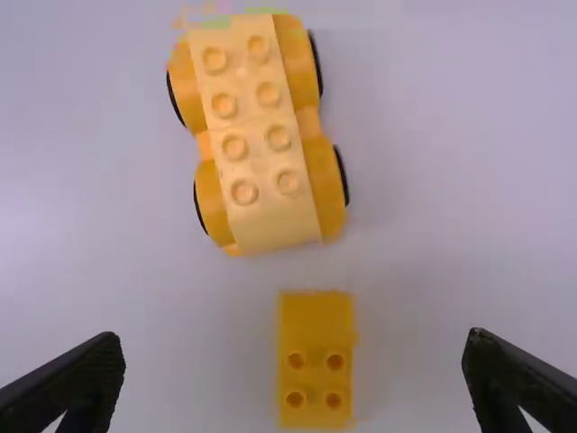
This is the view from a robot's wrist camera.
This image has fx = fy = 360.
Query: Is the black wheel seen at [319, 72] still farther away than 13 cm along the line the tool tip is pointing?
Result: no
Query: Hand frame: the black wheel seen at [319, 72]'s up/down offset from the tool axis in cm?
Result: up 6.4 cm
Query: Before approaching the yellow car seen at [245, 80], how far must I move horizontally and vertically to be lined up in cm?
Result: left 1.7 cm and up 6.3 cm
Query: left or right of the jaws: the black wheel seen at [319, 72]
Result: right
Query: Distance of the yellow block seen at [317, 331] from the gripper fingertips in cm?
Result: 5.3 cm
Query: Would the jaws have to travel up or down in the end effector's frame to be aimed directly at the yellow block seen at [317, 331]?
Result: down
